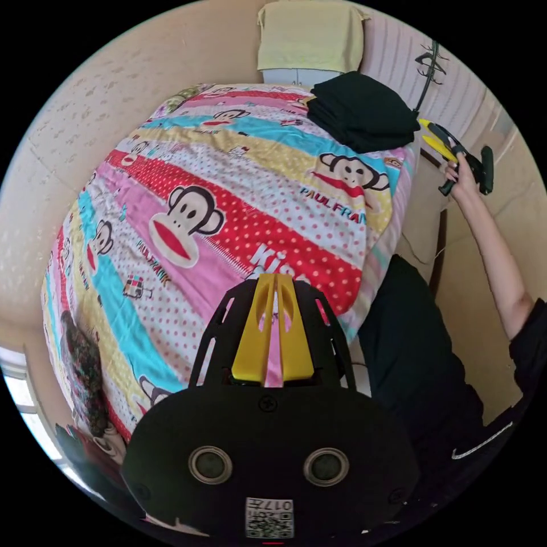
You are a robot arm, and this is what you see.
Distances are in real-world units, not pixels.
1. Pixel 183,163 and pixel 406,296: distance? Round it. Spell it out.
Sixty-nine centimetres.
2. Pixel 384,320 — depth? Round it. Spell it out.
Twenty-nine centimetres.
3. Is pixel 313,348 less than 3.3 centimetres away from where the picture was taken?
No.
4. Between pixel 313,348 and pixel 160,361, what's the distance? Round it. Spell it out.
Thirty-two centimetres.
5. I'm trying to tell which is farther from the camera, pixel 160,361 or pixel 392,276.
Pixel 392,276.
